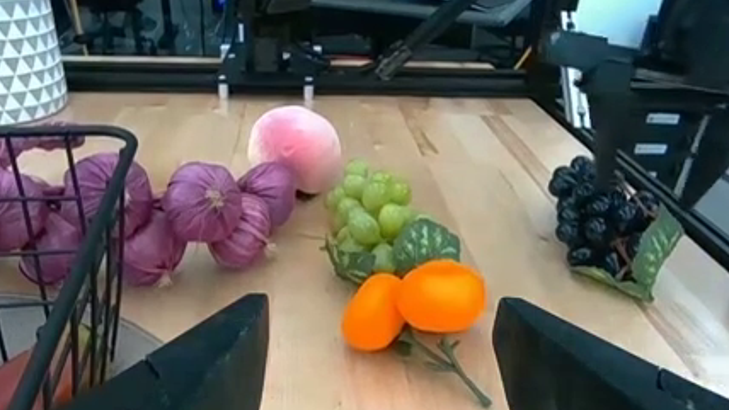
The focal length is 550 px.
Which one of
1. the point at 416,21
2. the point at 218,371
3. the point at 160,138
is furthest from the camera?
the point at 416,21

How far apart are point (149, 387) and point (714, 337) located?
0.373m

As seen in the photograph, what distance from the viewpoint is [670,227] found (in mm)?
364

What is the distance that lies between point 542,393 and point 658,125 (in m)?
0.796

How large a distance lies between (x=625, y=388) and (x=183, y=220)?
288 millimetres

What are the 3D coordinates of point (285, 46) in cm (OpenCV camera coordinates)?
(-10.2, -20.1, 70.4)

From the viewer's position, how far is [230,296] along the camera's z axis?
35.0cm

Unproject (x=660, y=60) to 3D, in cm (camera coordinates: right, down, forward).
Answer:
(18.4, -9.0, 35.6)

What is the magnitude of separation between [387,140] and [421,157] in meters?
0.056

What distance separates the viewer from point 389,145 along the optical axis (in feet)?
1.946

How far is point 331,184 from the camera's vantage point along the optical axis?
18.52 inches

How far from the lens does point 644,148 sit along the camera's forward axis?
31.17 inches

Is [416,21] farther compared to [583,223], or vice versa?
[416,21]

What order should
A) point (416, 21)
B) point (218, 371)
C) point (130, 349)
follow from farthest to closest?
point (416, 21), point (130, 349), point (218, 371)

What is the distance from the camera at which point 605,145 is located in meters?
0.373

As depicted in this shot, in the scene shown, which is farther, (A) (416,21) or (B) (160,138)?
(A) (416,21)

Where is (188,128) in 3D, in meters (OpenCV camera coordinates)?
(-0.199, -0.086, 0.612)

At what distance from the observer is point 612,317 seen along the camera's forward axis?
0.357m

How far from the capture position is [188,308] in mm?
337

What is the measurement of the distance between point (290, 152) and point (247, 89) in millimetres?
314

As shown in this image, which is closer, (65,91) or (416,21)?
(65,91)

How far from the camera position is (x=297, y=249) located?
40.5cm

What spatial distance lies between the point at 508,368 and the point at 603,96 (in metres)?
0.302
